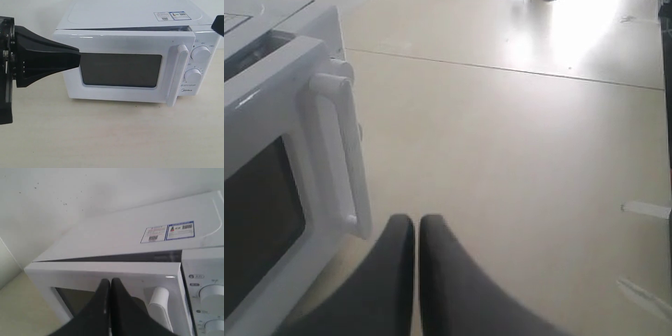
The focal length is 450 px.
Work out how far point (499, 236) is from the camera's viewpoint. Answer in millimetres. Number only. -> 547
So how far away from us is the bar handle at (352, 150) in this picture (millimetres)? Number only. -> 422
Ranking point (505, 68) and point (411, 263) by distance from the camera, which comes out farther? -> point (505, 68)
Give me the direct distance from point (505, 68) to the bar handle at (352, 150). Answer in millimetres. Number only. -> 512
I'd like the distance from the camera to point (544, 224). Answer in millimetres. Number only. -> 562
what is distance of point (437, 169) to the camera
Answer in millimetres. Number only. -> 642
